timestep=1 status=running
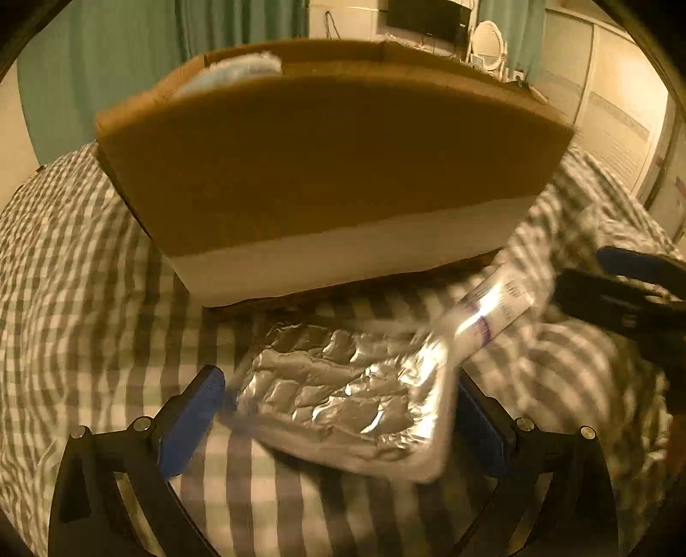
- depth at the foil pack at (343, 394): 9.6 cm.
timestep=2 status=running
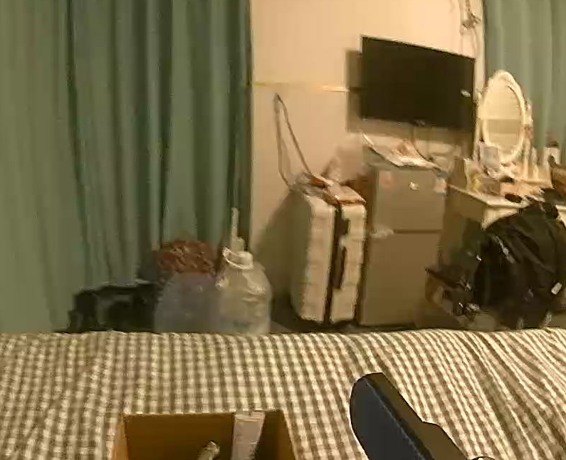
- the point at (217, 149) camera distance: 229.7 cm.
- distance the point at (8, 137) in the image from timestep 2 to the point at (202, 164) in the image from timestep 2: 115.6 cm.
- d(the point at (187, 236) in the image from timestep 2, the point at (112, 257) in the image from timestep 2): 44.7 cm.
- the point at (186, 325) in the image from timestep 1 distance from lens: 12.1 cm.
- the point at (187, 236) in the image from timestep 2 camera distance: 243.1 cm.
